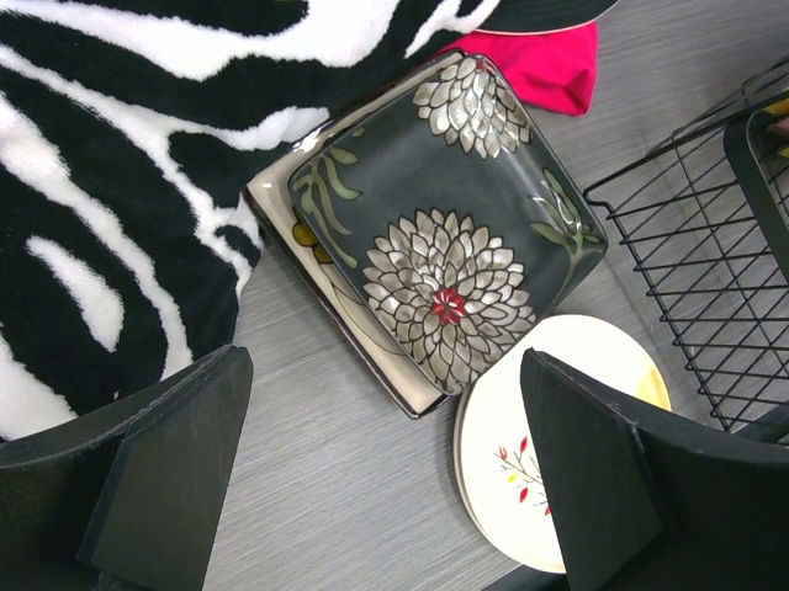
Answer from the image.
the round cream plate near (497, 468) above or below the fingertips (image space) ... Below.
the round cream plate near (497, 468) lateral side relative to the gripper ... Right.
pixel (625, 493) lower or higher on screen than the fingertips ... Lower.
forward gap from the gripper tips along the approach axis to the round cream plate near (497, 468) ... 5.7 cm.
